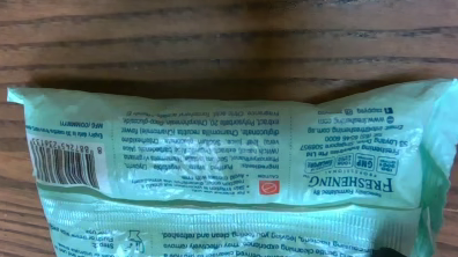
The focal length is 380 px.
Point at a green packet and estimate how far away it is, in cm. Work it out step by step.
Position in the image: (223, 203)
Edge pixels: (45, 213), (443, 205)
Size in the image = √((443 − 45)² + (213 − 205)²) = 398 px
True size ≈ 11.1 cm
Depth = focal length × true size ÷ size in the image = 380 × 11.1 ÷ 398 = 10.6 cm
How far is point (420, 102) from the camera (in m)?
0.09
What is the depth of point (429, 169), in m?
0.09
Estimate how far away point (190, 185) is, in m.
0.10
